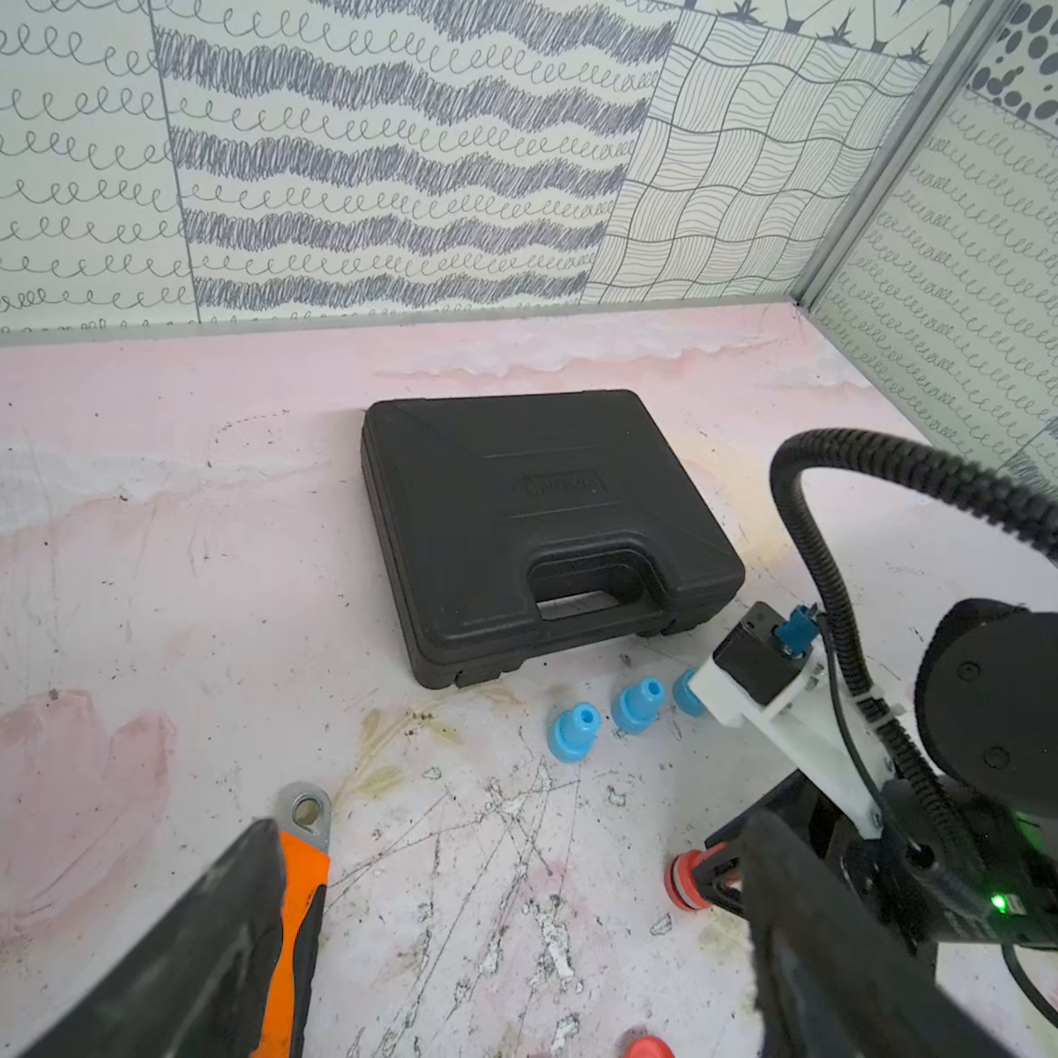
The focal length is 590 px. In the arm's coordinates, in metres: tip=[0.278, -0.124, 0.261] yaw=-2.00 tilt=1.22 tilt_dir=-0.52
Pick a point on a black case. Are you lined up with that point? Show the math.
Black case: at (533, 497)
Where the gripper would land if it went straight down: (393, 1011)
Error right in the image ≈ 0.053 m
Error up in the image ≈ 0.249 m
Image right, in the arm's axes = (cos(yaw), sin(yaw)) = (cos(-2.00), sin(-2.00)) = (-0.416, -0.909)
Image up, in the arm's axes = (-sin(yaw), cos(yaw)) = (0.909, -0.416)
Move = error right × image right + error up × image up = 0.053 × (-0.416, -0.909) + 0.249 × (0.909, -0.416) = (0.204, -0.152) m
Goal = tip + move = (0.278, -0.124) + (0.204, -0.152) = (0.482, -0.276) m
Length of the move = √(0.204² + (-0.152)²) = 0.254 m
Lined up (within 0.02 m)? 0.254 ≥ 0.02, so no
